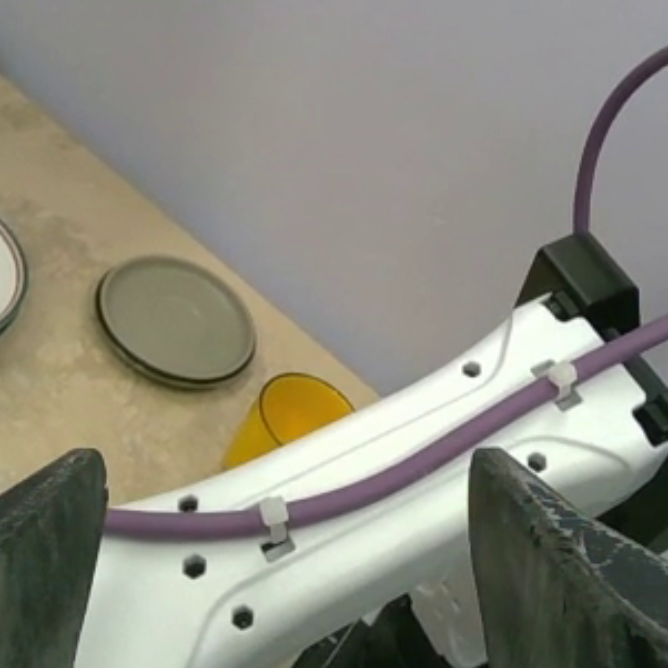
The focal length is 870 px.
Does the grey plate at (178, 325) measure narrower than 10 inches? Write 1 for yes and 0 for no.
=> 1
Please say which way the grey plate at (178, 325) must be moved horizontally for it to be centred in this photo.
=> right
